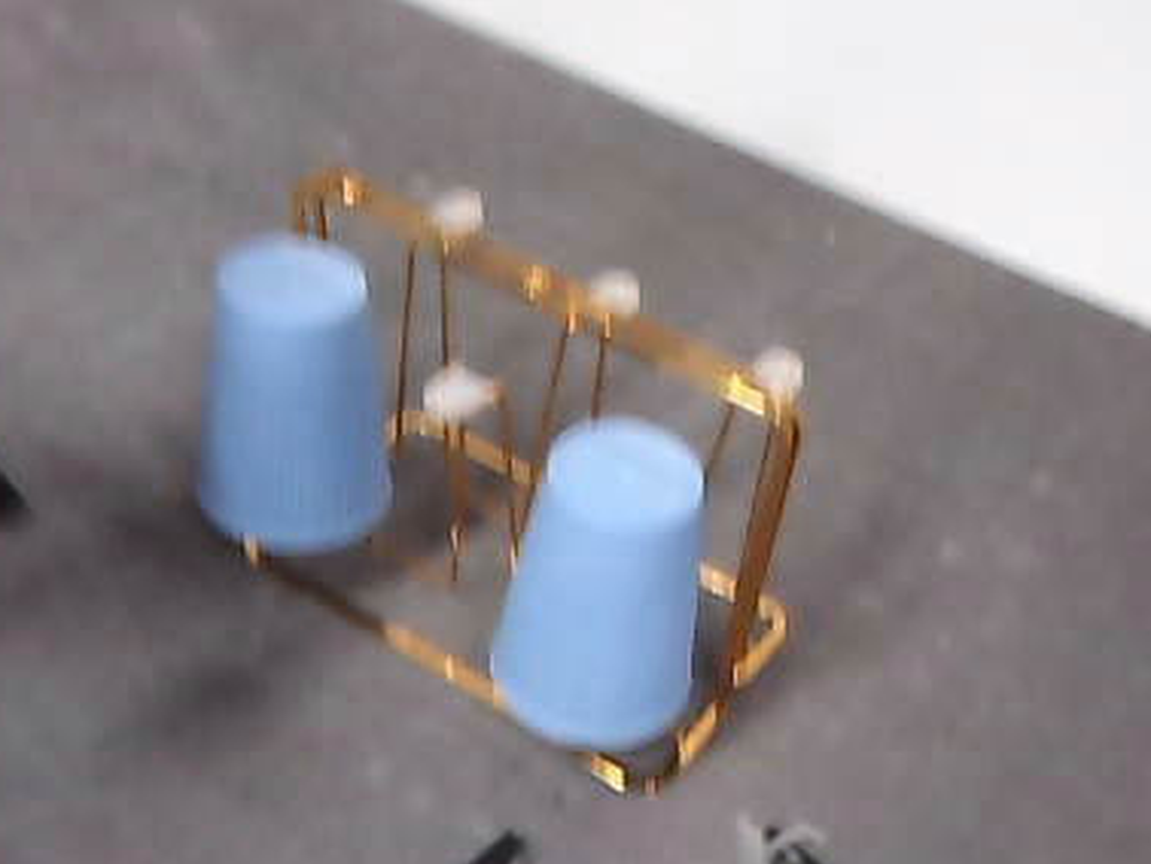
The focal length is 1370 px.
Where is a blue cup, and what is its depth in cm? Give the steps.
Location: (290, 451)
Opposite edges: (295, 238), (295, 552)
Apparent span = 552 - 238 = 314 px
Real span ≈ 12.8 cm
Depth = focal length · real span / apparent span = 1370 · 12.8 / 314 = 55.8 cm
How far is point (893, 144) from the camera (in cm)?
87.9
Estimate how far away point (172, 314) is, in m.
0.72
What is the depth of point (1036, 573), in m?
0.69
